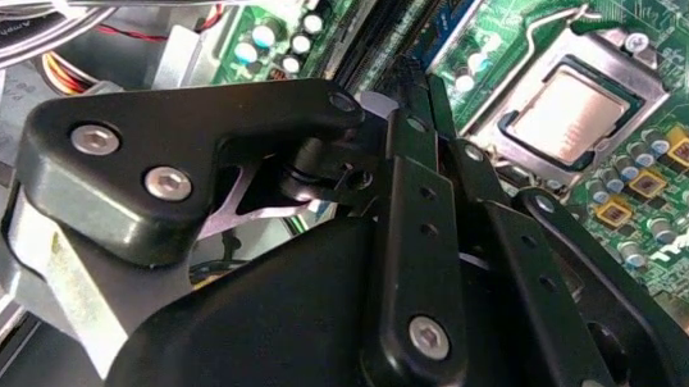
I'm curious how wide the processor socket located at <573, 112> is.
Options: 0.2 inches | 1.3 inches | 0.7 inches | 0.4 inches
1.3 inches
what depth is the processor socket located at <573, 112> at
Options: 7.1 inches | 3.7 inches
7.1 inches
